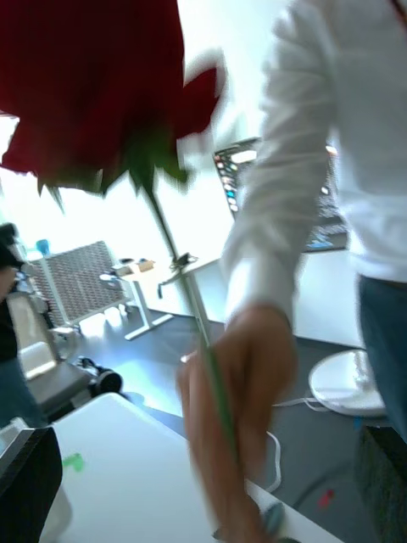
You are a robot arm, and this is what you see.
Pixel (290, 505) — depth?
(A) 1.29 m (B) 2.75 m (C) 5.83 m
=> (A)
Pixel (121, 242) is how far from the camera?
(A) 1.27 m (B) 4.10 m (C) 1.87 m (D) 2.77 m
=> (B)
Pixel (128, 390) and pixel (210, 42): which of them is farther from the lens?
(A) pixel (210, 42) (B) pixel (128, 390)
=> (B)
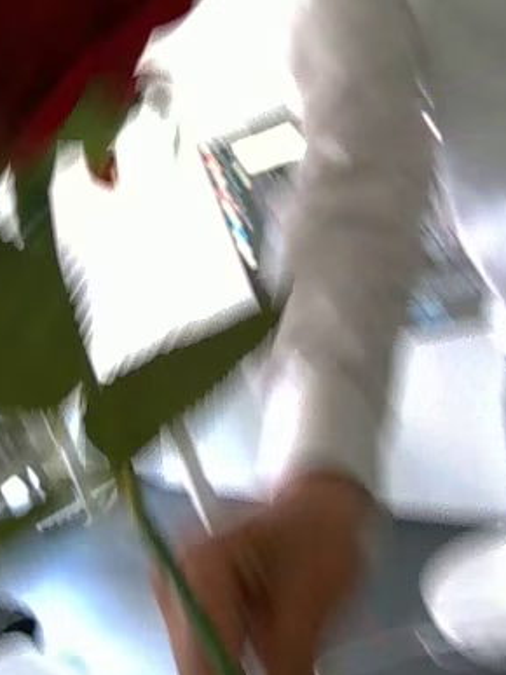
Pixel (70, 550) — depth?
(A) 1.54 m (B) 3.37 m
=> (B)
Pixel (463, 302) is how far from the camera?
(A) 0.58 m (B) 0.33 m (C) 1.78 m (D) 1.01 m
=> (C)
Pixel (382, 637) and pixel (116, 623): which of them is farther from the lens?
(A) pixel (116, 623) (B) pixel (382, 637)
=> (A)
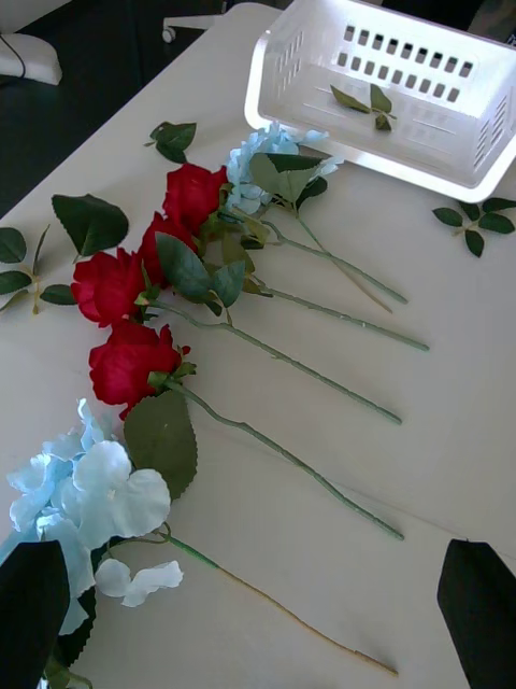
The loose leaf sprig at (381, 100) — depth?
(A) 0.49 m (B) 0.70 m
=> (B)
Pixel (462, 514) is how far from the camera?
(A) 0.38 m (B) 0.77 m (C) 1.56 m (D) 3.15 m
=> (A)
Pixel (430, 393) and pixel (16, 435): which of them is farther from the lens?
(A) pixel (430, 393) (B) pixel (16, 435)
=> (A)
